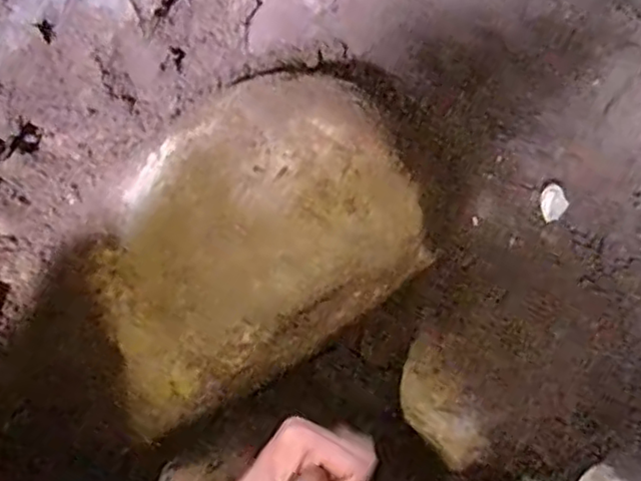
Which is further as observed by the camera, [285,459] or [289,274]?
[289,274]

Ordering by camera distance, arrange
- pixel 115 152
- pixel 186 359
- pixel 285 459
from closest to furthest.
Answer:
pixel 285 459 → pixel 186 359 → pixel 115 152

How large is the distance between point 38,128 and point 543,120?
0.441m

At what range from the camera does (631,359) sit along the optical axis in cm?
48.3

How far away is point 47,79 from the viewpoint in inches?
20.01

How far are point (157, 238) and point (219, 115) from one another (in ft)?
0.371

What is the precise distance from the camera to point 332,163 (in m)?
0.467

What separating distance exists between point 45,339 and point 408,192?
0.360m

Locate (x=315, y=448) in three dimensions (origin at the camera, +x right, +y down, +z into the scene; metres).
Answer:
(-0.003, 0.122, 0.380)

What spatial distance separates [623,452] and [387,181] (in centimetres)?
26.2

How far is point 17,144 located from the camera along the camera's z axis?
589 millimetres

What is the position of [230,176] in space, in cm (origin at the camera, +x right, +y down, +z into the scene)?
(-6.8, -4.8, 49.0)

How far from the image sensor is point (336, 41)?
22.50 inches

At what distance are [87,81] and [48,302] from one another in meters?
0.212

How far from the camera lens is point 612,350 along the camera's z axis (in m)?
0.488

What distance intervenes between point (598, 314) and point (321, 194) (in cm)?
23.7

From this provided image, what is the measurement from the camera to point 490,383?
499mm

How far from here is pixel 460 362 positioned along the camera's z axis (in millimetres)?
511

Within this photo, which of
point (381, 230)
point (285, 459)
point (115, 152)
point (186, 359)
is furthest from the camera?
point (115, 152)

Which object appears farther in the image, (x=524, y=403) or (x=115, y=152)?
(x=115, y=152)

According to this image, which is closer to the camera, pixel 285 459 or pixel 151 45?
pixel 285 459

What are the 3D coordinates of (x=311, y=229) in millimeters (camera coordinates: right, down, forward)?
(-6, -8, 463)

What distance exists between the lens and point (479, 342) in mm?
508
